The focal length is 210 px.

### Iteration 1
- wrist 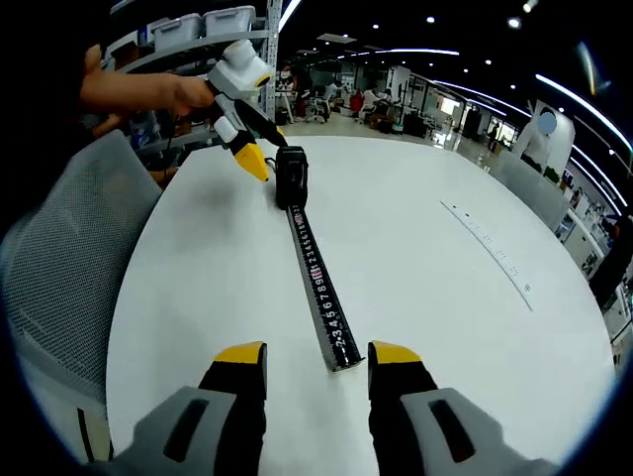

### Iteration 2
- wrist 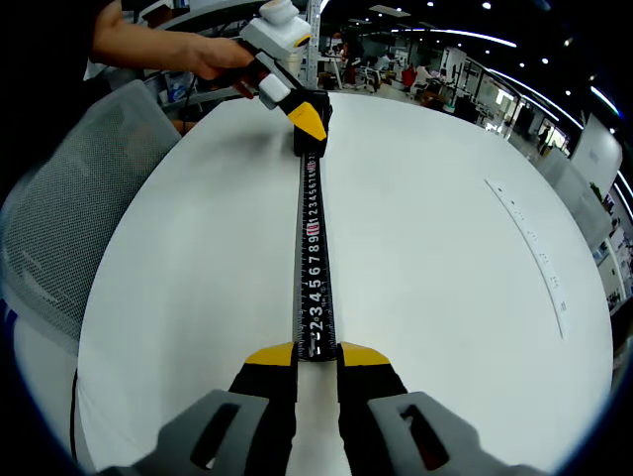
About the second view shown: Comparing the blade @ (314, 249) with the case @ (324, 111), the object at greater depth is the case.
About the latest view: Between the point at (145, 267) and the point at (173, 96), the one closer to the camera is the point at (145, 267).
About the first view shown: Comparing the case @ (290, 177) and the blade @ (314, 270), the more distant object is the case.
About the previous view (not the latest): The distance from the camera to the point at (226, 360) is 7.9 cm.
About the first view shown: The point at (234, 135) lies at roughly 20.6 cm from the camera.
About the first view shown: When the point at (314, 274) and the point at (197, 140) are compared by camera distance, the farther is the point at (197, 140).
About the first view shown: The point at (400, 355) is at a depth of 8.3 cm.
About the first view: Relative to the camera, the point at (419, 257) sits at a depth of 26.6 cm.
